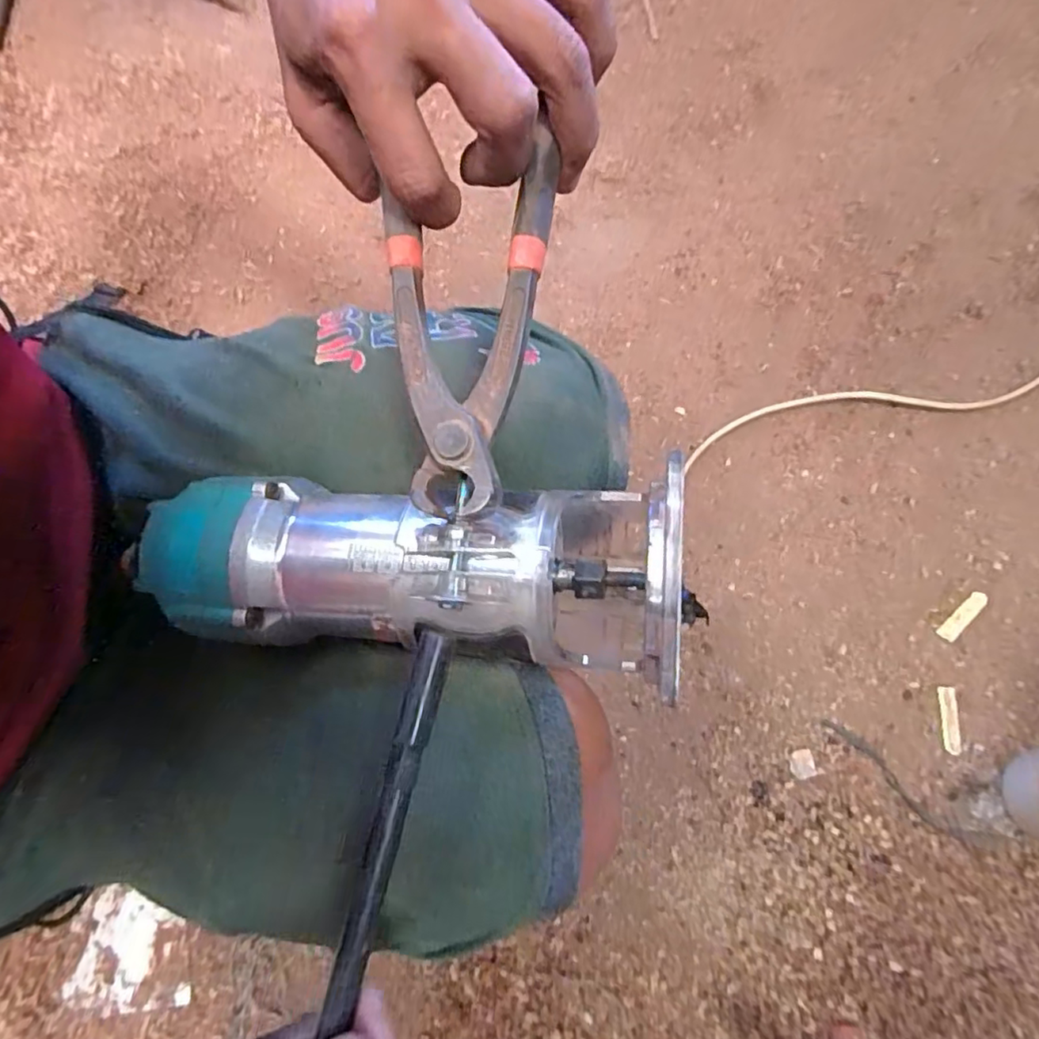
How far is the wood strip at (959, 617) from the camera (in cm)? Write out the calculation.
Edges: (985, 594), (941, 639)
Real span ≈ 6.2 cm
Span in the image = √((985 − 941)² + (639 − 594)²) = 63 px
Focal length ≈ 600 px
Distance = focal length × real span / span in the image = 600 × 6.2 / 63 = 59.0 cm
